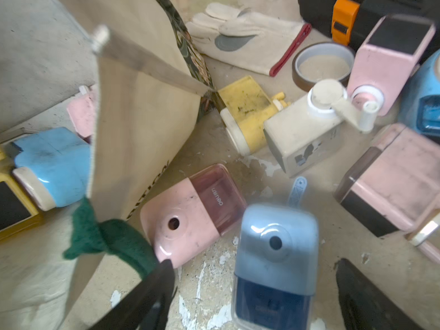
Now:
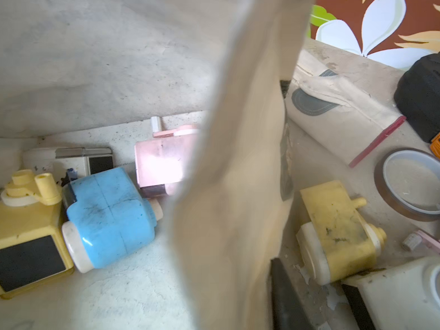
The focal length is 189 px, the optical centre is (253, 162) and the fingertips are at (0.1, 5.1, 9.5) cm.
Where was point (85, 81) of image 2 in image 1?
out of view
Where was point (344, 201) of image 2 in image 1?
[252, 86]
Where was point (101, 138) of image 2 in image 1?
[42, 125]
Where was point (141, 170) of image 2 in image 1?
[78, 125]
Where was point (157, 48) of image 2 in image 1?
out of view
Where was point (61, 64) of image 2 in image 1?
out of view
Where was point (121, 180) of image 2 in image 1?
[65, 134]
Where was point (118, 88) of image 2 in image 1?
[35, 59]
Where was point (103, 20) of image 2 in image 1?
out of view
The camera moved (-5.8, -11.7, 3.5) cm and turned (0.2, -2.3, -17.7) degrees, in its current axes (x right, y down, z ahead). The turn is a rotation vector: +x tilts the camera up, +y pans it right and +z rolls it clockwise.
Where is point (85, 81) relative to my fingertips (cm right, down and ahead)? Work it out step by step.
Match in image 1: out of view, so can't triangulate
Depth by eye ≈ 18.2 cm
Right of the camera ≈ -16.3 cm
Down from the camera ≈ -7.3 cm
From the fingertips = (right, down, depth) − fingertips = (-16.3, -7.3, 18.2) − (0.1, 5.1, 9.5) = (-16.4, -12.4, 8.7) cm
Between the fingers? no
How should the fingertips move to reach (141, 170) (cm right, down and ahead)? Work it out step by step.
Match in image 1: (78, 125)
Lens distortion: small
With the camera's turn undone = (78, 125) rotated by (-0.2, 2.3, 17.7) degrees = (110, 78)
Parallax in y = 78 − 170 = -92 px
Pixels from centre = 78 − 162 = -84 px
Depth = (focal length × move down − pixels from centre × move ahead) ÷ parallax = (189 × (-11.7) − (-84) × 3.5) ÷ (-92) = (-2211.3 − (-294)) ÷ (-92) = -1917.3 ÷ (-92) = 20.8 cm
Right of the camera = (x − centre x) × depth ÷ focal length = (141 − 253) × 20.8 ÷ 189 = -12.3 cm
Down from the camera = (y − centre y) × depth ÷ focal length = (170 − 162) × 20.8 ÷ 189 = 0.9 cm
From the fingertips = (right, down, depth) − fingertips = (-12.3, 0.9, 20.8) − (0.1, 5.1, 9.5) = (-12.4, -4.2, 11.3) cm
Between the fingers? no
